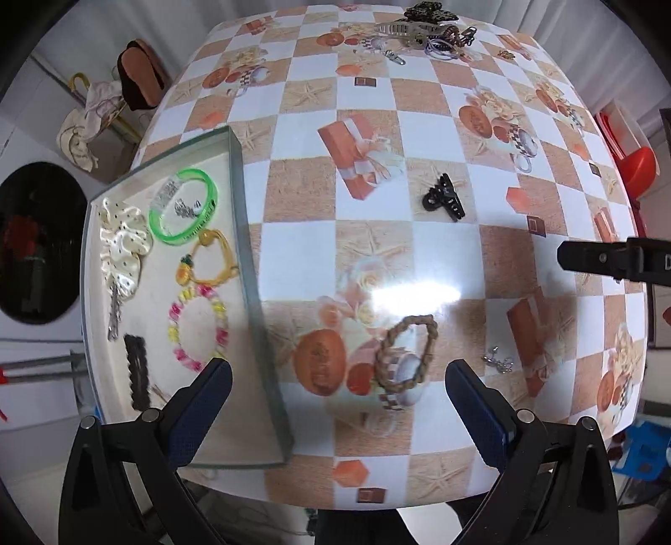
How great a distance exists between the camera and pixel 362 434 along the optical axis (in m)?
0.184

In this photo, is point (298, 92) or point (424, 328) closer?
point (424, 328)

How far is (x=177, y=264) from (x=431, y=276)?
0.730ft

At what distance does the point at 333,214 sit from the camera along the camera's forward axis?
0.210 m

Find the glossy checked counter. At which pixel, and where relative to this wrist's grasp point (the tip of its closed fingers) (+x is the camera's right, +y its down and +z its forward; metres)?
[440,130], offset (0.106, -0.196, 0.087)

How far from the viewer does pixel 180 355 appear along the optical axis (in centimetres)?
19.3

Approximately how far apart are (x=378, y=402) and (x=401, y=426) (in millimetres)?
30

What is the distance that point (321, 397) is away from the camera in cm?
19.0

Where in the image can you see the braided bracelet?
(405,354)

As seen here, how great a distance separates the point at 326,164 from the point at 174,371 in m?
0.234

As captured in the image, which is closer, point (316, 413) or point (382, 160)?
point (316, 413)

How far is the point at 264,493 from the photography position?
17.8 centimetres

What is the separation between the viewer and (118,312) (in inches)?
7.86

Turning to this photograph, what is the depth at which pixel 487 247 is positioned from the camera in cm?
19.9

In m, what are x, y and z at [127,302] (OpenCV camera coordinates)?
(-0.218, 0.016, 0.201)

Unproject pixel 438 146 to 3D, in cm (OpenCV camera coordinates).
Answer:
(9.8, -13.8, 21.4)

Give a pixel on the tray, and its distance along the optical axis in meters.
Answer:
(243,235), 0.191 meters

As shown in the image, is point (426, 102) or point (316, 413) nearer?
point (316, 413)

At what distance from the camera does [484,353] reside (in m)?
0.187

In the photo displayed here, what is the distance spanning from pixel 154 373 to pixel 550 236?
41.8cm
